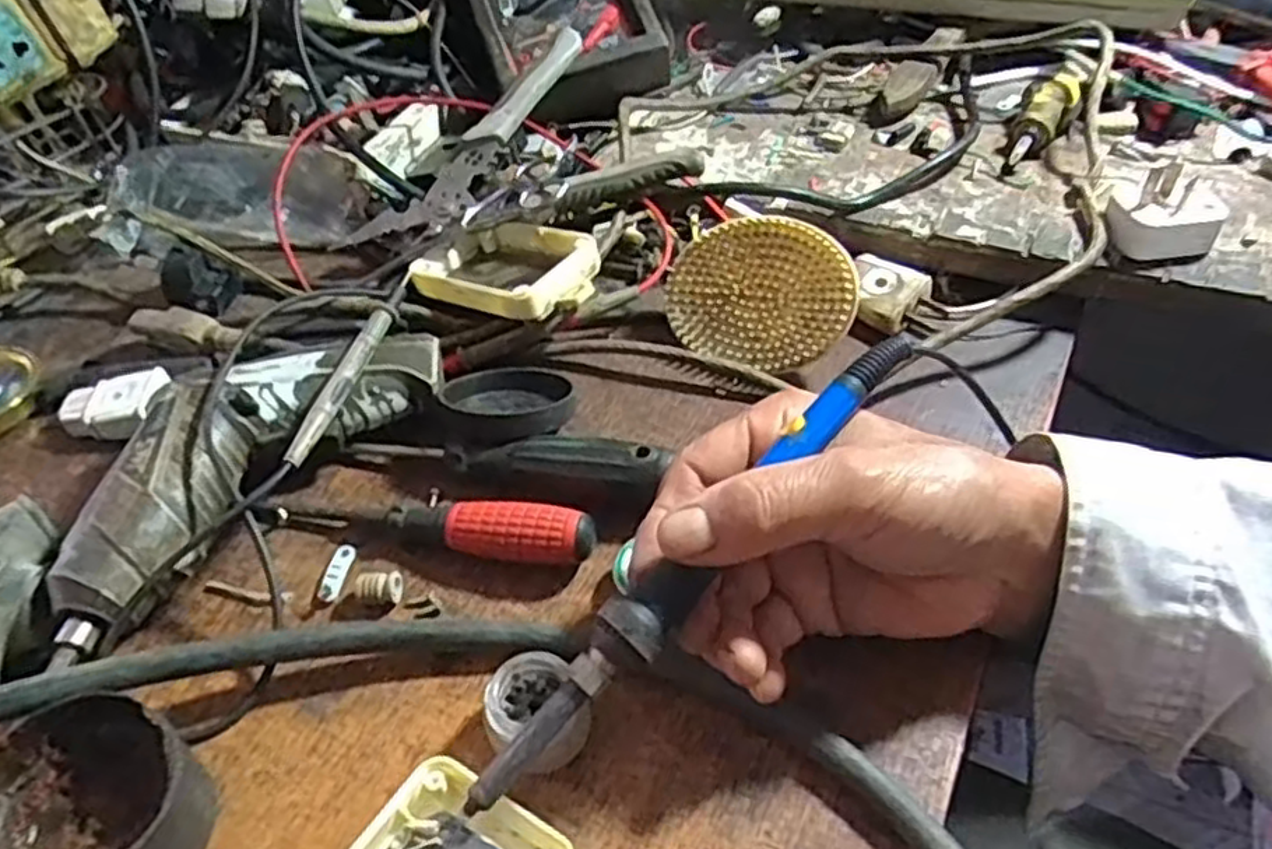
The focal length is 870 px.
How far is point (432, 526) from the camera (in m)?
0.343
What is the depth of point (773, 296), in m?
0.426
